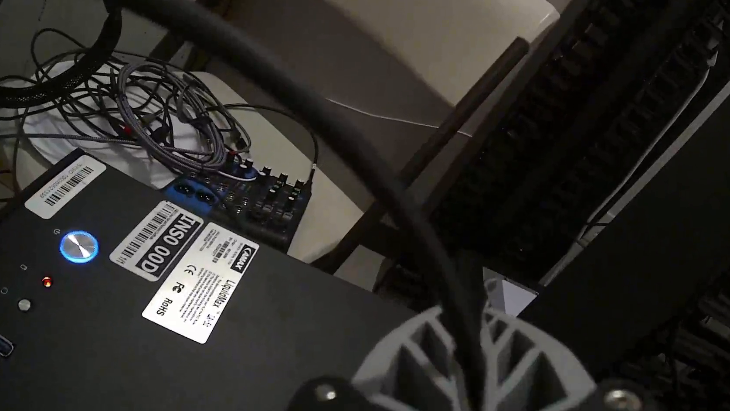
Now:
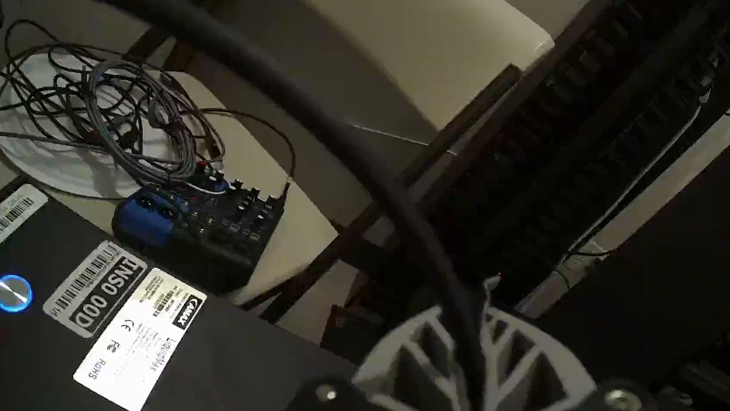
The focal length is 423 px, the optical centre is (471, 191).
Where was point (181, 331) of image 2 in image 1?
[239, 274]
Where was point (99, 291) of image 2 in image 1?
[162, 242]
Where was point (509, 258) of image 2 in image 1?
[529, 233]
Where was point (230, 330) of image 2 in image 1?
[285, 275]
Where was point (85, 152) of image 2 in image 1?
[119, 148]
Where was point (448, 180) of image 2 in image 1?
[465, 160]
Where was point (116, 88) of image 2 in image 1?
[143, 89]
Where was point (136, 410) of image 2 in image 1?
[202, 340]
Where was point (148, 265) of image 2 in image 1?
[204, 220]
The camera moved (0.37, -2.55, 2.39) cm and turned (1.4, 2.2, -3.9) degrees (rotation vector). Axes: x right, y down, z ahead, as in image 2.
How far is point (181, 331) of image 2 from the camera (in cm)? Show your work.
Match in image 1: (239, 274)
Lens distortion: too large to triangulate
Estimated depth ≈ 18.2 cm
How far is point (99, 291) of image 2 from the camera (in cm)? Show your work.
Match in image 1: (162, 242)
Lens distortion: too large to triangulate
Estimated depth ≈ 16.5 cm
